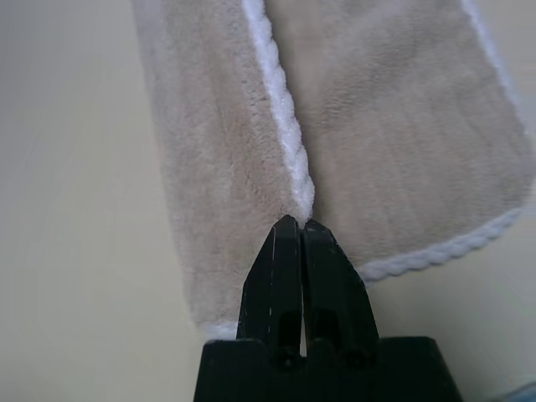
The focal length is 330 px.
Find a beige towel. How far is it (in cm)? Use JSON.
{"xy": [415, 142], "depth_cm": 15.9}
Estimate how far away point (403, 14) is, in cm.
17.2
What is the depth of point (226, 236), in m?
0.134
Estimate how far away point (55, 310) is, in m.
0.147
